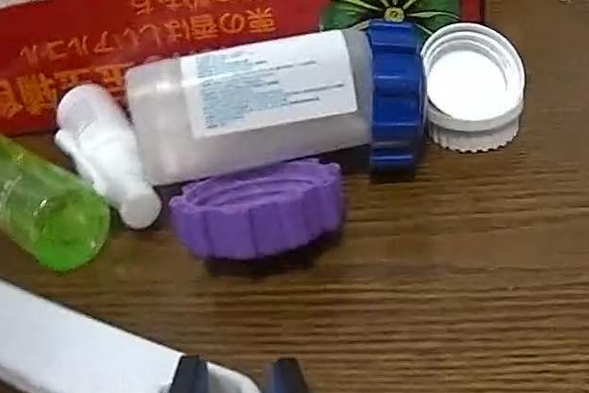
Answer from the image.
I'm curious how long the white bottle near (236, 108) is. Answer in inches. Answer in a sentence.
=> In the real world, the longest dimension of the white bottle near (236, 108) is about 3 inches.
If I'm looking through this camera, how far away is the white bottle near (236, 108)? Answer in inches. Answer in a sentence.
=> Seen from the camera, the white bottle near (236, 108) lies at a depth of 9 inches.
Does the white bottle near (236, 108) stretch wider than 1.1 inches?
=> Yes
